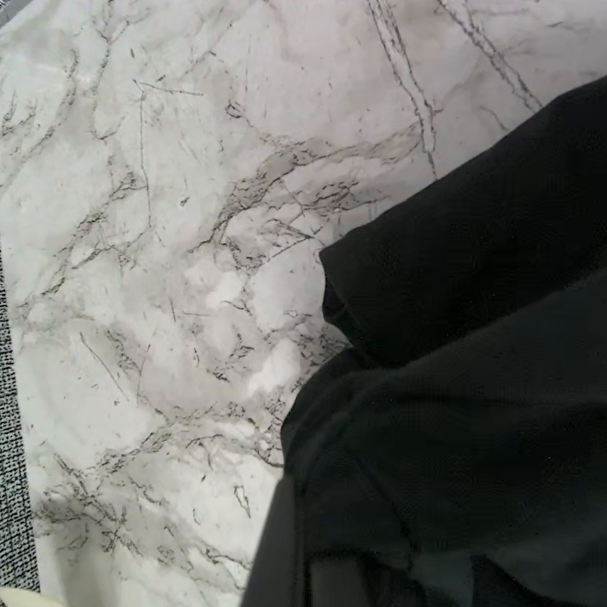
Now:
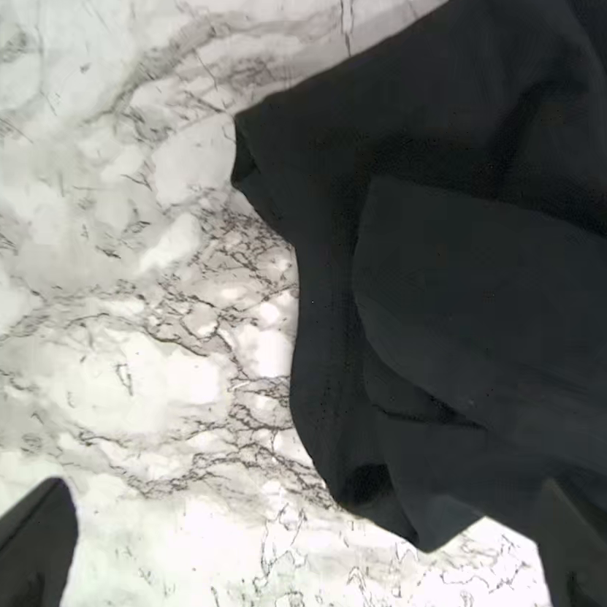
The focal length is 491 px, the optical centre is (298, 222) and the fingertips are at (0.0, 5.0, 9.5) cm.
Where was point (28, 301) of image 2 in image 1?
[154, 419]
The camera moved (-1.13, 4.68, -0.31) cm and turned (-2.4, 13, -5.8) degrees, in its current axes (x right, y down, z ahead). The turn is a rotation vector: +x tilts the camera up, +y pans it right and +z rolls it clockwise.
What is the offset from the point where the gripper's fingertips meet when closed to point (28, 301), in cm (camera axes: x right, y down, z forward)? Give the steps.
Same point in image 1: (154, 419)
Lens distortion: small, but non-square pixels can throw off triangulation
Estimated depth ≈ 28.1 cm
Right of the camera ≈ -15.5 cm
Down from the camera ≈ 4.2 cm
From the fingertips = (right, down, depth) - fingertips = (-15.5, 4.2, 28.1) - (0.0, 5.0, 9.5) = (-15.5, -0.8, 18.6) cm
Would the fingertips close on that exact spot? no
